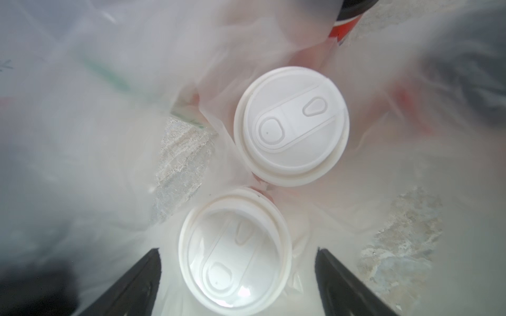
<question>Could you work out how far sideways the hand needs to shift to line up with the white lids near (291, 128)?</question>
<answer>right 3.7 centimeters</answer>
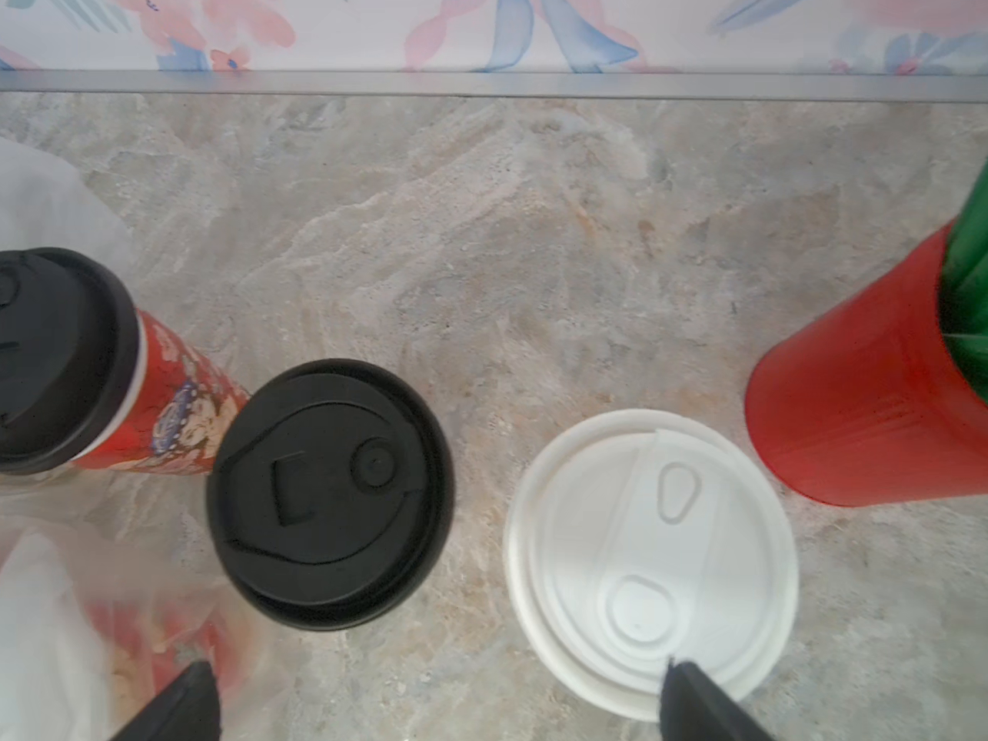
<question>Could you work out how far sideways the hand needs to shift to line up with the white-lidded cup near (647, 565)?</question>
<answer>right 5.9 centimeters</answer>
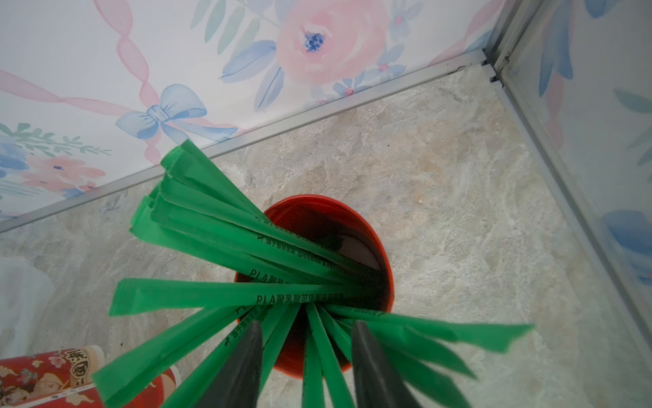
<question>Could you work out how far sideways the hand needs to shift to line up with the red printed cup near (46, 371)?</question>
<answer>left 33.5 centimeters</answer>
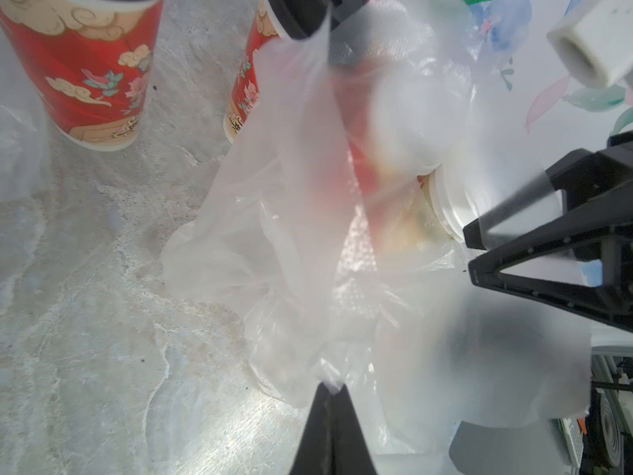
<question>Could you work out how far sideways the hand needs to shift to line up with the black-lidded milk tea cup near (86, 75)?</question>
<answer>left 14.7 centimeters</answer>
